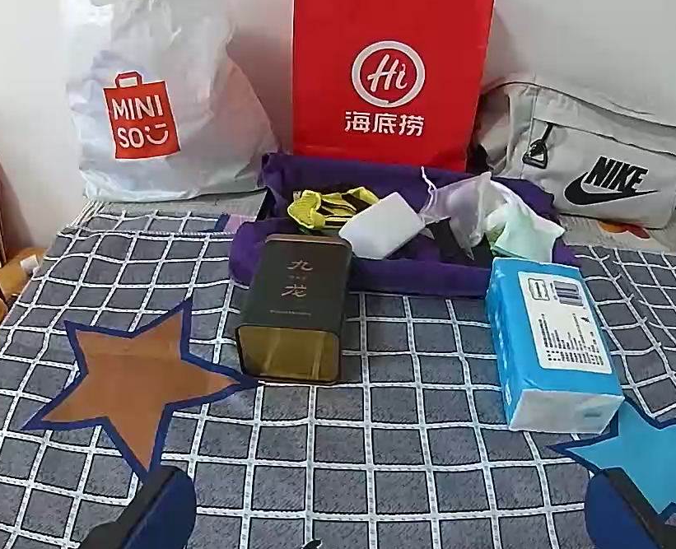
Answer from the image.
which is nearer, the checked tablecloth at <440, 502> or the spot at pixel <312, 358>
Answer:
The checked tablecloth at <440, 502>, I think.
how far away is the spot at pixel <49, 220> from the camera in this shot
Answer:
It's 82.4 cm away.
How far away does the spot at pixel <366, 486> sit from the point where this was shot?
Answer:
Approximately 33.0 cm.
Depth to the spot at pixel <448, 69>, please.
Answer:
Looks like 55.9 cm.
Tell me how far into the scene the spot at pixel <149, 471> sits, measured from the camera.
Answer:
I'd say 33.0 cm.
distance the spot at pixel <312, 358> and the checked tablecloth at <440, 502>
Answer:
Straight line: 14.5 cm.
